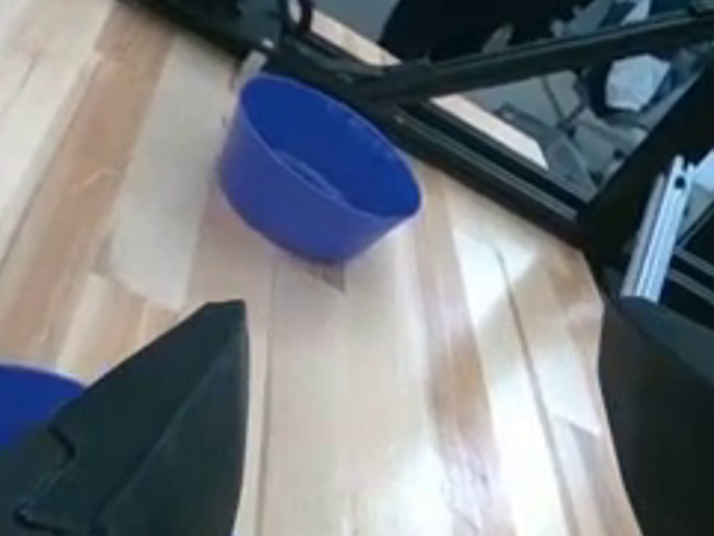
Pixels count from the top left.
So how far away from us is the surface at (69, 128) in this picture? Estimated at 0.493 m.
Is it more than 0.9 m from the camera to the surface at (534, 330)? No
Depth of the surface at (111, 229) from the viewer? Somewhere near 0.452 m.
Determine whether the surface at (96, 466) is positioned at a distance of less than 0.028 m from the camera. No
Find the depth of the surface at (428, 294). Depth: 0.587 m.
camera to the surface at (333, 353) distance pls 0.482 m from the camera.
